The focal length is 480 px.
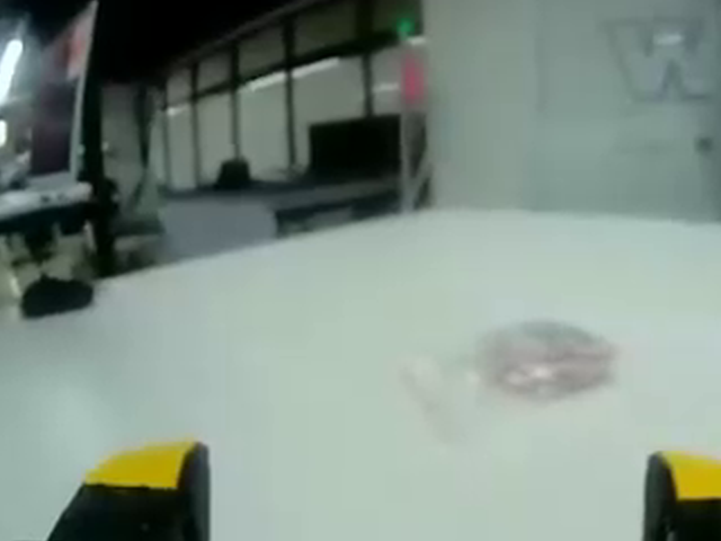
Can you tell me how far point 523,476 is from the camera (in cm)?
19.3

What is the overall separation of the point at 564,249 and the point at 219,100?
16.584 feet

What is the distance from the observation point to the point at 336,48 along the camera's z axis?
159.80 inches

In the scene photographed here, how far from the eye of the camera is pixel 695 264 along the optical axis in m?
0.488

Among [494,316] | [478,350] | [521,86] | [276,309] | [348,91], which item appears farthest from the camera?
[348,91]

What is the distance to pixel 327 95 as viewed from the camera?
421.5cm

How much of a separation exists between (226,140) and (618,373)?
519.5cm

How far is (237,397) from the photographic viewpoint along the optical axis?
291 millimetres

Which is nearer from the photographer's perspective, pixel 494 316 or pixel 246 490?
pixel 246 490

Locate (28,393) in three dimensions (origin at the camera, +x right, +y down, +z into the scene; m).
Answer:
(-0.249, 0.094, 0.284)

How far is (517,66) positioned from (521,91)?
0.605ft

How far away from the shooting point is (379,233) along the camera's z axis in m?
0.870

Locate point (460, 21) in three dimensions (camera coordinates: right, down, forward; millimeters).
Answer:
(709, -1837, 3121)

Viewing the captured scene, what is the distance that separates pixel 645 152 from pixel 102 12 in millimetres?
3076

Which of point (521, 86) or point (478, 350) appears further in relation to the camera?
point (521, 86)

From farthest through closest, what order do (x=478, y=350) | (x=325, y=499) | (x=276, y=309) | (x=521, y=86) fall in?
(x=521, y=86), (x=276, y=309), (x=478, y=350), (x=325, y=499)

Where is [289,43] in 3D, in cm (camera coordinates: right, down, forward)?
(-75.3, -223.1, 433.8)

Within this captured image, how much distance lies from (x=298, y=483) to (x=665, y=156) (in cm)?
317.3

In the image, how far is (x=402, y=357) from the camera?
0.337m

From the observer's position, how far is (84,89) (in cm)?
50.1

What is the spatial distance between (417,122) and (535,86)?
3.039ft

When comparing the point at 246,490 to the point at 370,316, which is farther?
the point at 370,316

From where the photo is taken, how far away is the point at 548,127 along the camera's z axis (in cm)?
296.2
